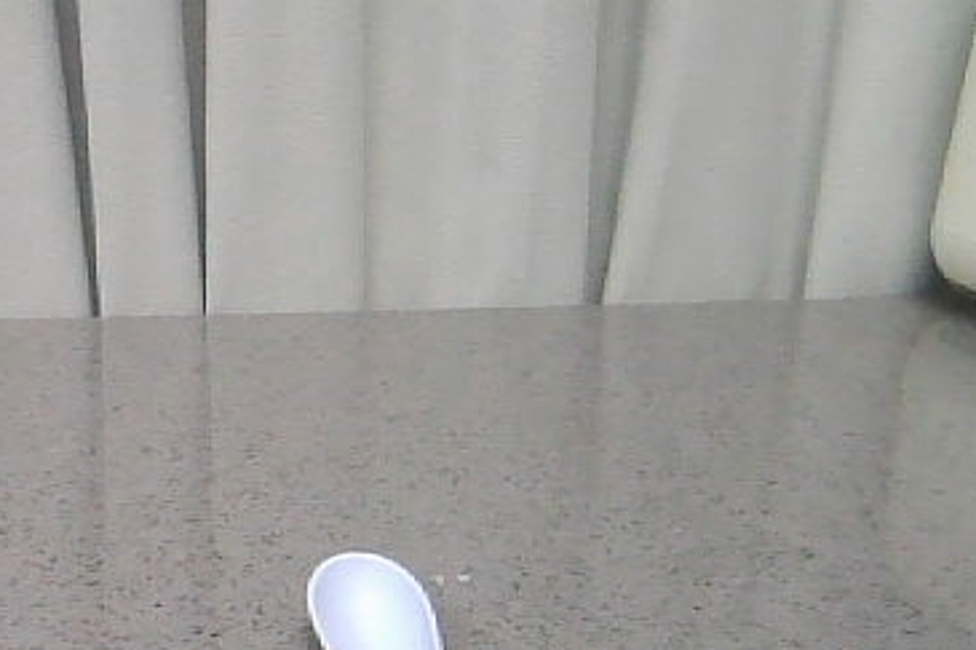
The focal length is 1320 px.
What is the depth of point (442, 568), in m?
0.450
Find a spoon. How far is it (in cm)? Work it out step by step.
Pixel: (373, 619)
Endpoints: (322, 642), (433, 615)
Apparent span = √((433 - 322)² + (642 - 615)²) = 114 px
Physical span ≈ 3.4 cm
Distance = focal length · physical span / apparent span = 1320 · 3.4 / 114 = 39.4 cm
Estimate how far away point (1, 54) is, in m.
0.683
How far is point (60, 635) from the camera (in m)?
0.403
